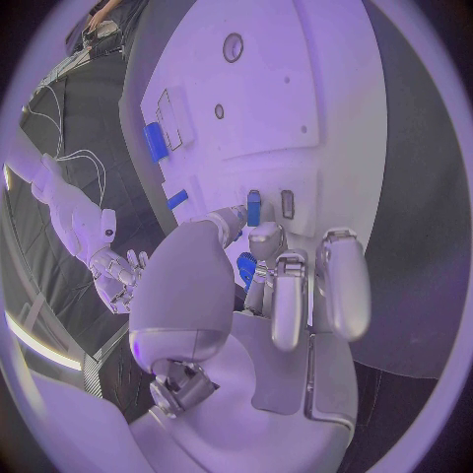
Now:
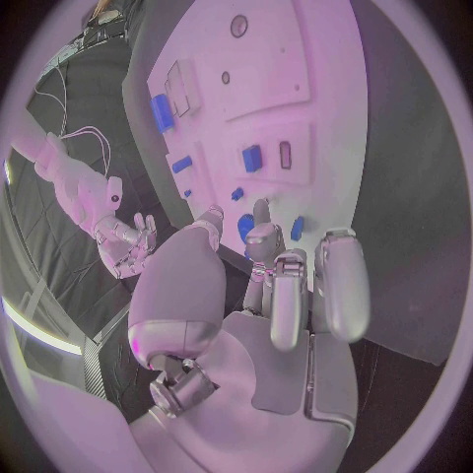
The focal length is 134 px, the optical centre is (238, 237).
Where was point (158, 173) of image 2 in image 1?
[155, 198]
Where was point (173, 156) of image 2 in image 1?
[169, 187]
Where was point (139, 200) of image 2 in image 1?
[138, 219]
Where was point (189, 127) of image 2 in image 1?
[184, 160]
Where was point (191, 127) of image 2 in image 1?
[186, 160]
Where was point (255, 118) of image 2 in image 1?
[254, 160]
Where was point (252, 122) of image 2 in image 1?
[251, 164]
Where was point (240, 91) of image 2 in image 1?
[237, 128]
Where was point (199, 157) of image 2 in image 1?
[195, 192]
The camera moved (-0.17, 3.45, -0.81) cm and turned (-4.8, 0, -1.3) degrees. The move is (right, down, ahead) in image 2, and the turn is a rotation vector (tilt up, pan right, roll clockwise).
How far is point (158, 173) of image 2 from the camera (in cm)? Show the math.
In image 1: (155, 198)
Lens distortion: too large to triangulate
Estimated depth ≈ 43.9 cm
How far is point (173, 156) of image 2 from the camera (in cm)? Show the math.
In image 1: (169, 187)
Lens distortion: too large to triangulate
Estimated depth ≈ 26.4 cm
